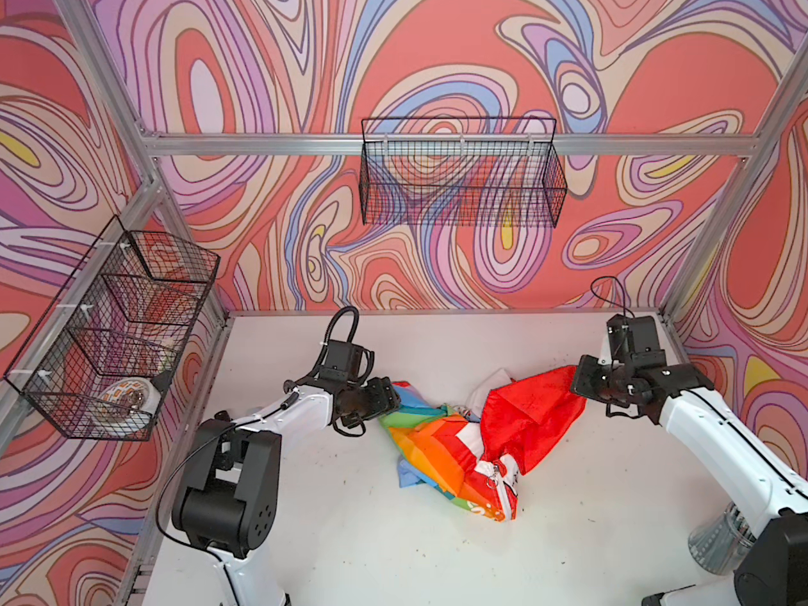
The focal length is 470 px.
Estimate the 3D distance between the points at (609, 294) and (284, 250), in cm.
83.5
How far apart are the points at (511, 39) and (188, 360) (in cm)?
95.2
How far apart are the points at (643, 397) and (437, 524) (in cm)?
46.3
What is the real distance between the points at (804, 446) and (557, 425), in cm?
42.4
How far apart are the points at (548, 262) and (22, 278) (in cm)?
100.9
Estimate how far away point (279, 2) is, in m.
0.762
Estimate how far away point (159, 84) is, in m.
0.838
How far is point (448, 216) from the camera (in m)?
1.076
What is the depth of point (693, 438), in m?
0.545
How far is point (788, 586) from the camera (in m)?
0.420
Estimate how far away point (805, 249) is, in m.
0.819
